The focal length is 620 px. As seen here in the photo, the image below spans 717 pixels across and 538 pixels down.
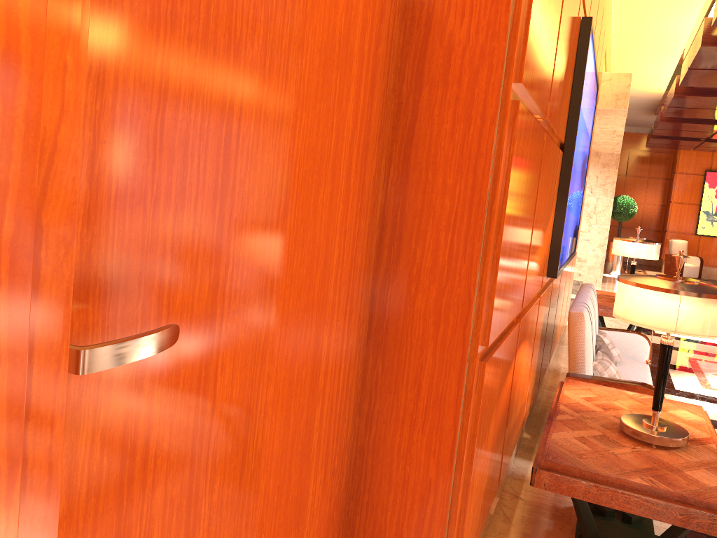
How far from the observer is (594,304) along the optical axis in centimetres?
453

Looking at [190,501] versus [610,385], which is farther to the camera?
[610,385]

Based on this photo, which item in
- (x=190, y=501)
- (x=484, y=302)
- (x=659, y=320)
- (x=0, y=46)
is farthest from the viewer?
(x=659, y=320)

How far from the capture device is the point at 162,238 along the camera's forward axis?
3.30 feet

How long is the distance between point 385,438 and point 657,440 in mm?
1271

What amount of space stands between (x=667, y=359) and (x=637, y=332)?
2649mm

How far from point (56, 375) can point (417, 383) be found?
5.27 ft

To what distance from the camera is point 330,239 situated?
5.30ft

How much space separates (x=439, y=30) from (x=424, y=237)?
617mm

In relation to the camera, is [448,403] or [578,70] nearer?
[448,403]

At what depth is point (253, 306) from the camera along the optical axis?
1.30 metres

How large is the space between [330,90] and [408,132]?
1.48 feet

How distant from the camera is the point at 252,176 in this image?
1229 mm

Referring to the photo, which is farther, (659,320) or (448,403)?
(659,320)

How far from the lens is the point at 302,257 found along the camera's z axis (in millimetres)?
1483

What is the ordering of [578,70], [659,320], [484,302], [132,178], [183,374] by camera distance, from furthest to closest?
1. [578,70]
2. [659,320]
3. [484,302]
4. [183,374]
5. [132,178]

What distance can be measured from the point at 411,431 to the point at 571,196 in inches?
96.3

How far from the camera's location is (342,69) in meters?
1.55

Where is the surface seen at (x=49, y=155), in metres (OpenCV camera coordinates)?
(-0.18, -0.05, 0.37)

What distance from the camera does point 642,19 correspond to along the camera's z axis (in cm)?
851

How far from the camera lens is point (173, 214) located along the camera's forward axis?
1.02 meters

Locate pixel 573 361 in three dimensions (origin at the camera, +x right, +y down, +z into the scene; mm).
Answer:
(1278, 700, 3694)

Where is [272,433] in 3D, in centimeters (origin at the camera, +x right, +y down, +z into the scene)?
(-20, 45, 146)
